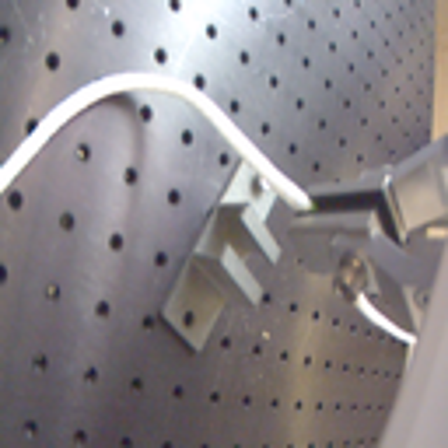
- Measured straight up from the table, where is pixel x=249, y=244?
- 0.020 meters
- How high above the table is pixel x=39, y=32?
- 0.000 meters
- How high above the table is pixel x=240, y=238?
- 0.017 meters
